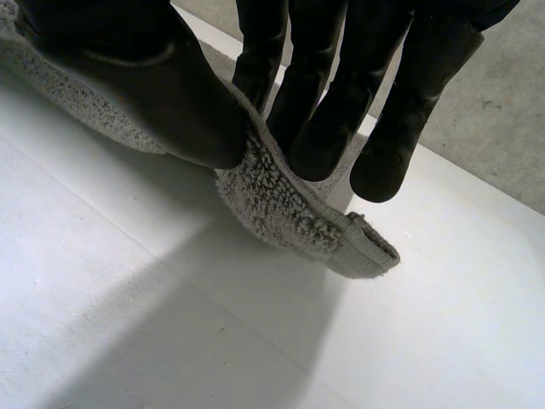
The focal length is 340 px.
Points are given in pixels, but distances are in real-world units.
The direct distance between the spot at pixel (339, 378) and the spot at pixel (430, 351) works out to 7.3 cm.
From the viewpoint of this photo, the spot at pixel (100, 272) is 15.2 cm away.
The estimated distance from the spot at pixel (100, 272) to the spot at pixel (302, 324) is 10.2 cm.
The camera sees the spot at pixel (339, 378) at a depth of 16.0 cm.
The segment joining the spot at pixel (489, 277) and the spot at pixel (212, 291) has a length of 25.7 cm.
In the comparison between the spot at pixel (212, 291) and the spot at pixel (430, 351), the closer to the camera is the spot at pixel (212, 291).
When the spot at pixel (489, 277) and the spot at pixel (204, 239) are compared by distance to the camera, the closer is the spot at pixel (204, 239).
